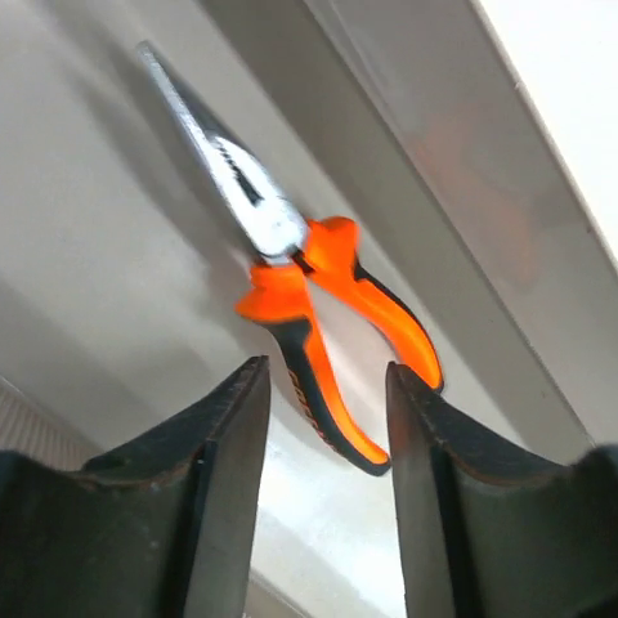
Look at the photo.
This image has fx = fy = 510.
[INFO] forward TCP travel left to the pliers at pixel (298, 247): 1.2 in
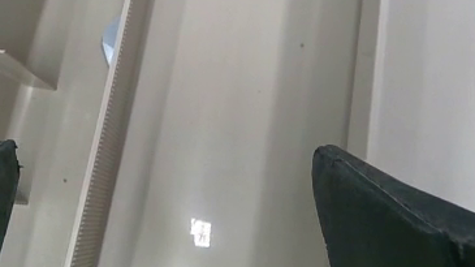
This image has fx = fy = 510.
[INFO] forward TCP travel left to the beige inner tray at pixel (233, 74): 4.7 in
